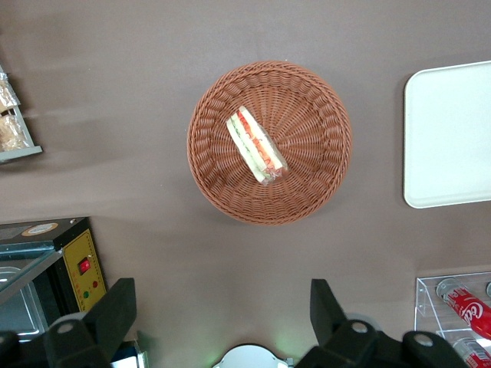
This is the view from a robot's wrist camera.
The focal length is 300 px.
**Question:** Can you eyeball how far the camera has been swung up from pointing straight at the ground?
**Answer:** 15°

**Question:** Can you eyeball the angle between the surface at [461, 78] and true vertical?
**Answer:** 90°

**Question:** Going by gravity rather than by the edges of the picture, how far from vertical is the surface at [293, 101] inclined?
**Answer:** 86°

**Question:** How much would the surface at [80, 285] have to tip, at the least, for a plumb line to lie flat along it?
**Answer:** 0°

